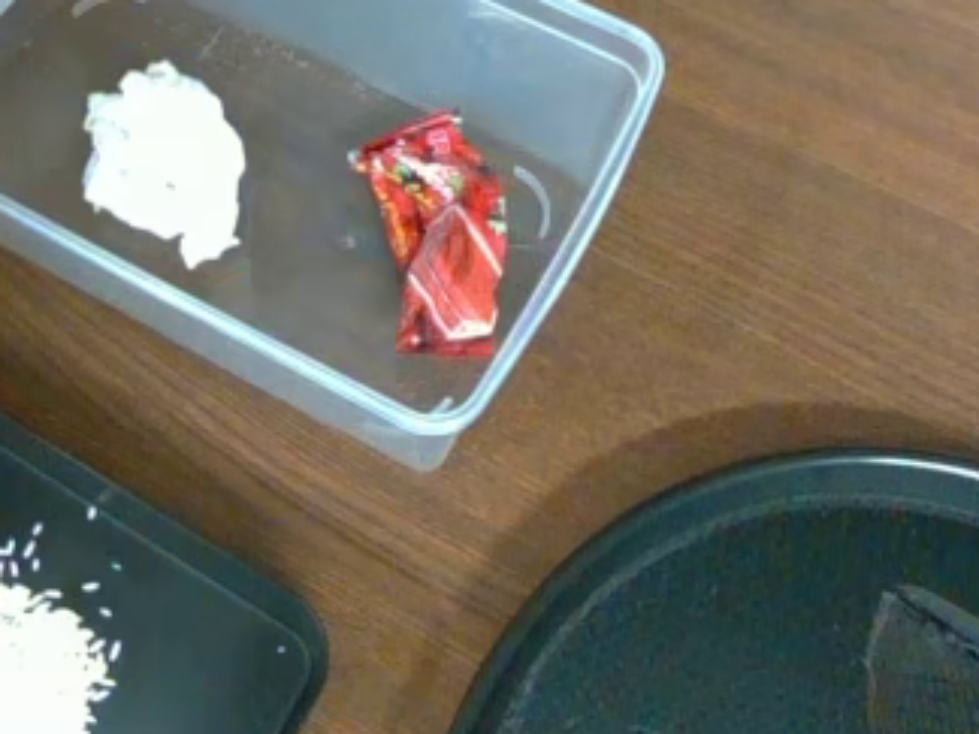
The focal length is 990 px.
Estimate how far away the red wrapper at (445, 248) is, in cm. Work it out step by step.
Real span ≈ 10.9 cm
Opposite edges: (415, 124), (472, 356)
Span in pixels = √((472 − 415)² + (356 − 124)²) = 239 px
Depth = focal length × real span / span in pixels = 990 × 10.9 / 239 = 45.2 cm
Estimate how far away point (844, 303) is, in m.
0.441
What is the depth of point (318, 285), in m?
0.439
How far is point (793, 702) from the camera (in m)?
0.364
